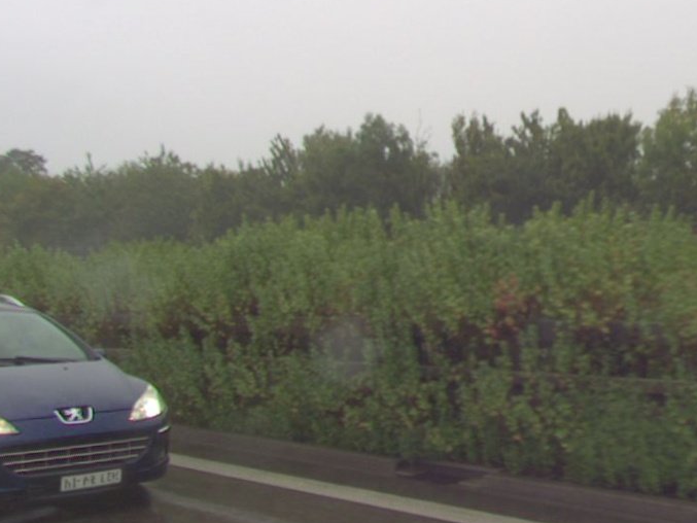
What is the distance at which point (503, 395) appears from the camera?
7.81 meters

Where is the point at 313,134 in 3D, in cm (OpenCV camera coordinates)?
(-159, -620, 5291)

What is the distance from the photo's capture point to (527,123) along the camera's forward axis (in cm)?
3956

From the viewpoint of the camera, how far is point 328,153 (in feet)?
144

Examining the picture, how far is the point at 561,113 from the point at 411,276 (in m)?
29.8

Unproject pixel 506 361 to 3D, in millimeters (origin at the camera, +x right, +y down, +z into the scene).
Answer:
(1240, 769, 7990)

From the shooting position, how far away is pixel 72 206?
6860 cm

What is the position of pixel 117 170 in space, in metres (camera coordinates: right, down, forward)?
(-14.78, -5.80, 71.77)

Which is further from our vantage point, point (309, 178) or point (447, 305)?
point (309, 178)

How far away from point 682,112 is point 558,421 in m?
30.2

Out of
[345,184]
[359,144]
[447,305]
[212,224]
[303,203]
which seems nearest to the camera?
[447,305]

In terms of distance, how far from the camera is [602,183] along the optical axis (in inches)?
1427

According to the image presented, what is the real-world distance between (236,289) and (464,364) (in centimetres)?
358

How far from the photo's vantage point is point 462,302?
27.5 feet

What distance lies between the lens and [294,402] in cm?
1012

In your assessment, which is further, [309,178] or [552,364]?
[309,178]

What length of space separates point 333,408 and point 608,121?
95.3 feet

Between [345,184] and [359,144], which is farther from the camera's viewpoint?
[345,184]

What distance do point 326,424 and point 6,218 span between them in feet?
219

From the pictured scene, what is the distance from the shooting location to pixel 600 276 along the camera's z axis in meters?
7.72

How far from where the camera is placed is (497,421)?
818 cm

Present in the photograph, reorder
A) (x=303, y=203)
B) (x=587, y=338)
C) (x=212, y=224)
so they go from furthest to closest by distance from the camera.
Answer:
(x=212, y=224) → (x=303, y=203) → (x=587, y=338)

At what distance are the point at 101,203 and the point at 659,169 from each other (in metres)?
44.3
